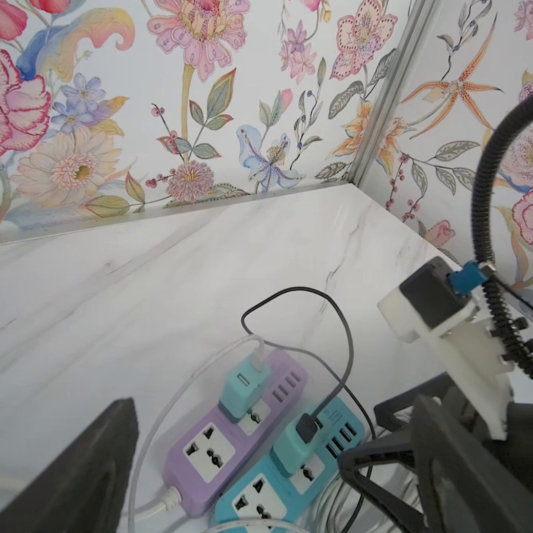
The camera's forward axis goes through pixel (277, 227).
Measured from the camera, what are the coordinates of the plug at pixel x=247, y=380 along x right, y down, z forward? Please use inches. -> (-1.0, 5.1, 12.0)
